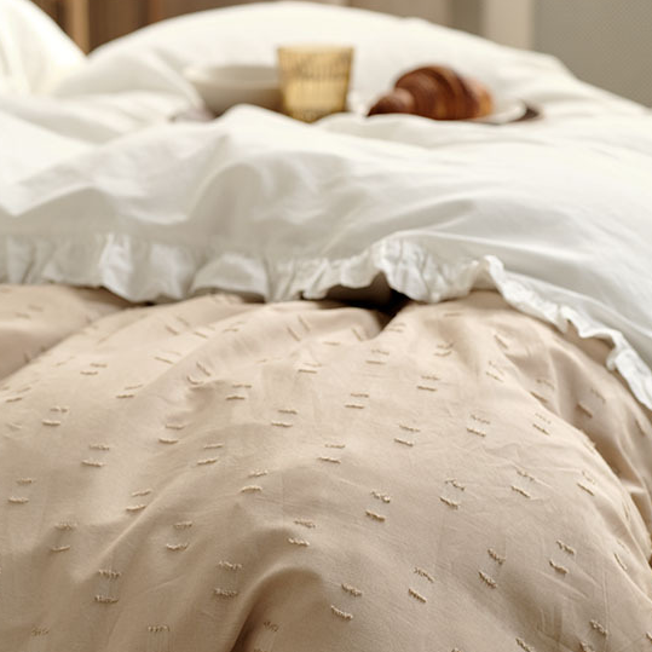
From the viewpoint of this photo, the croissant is 293 cm away.
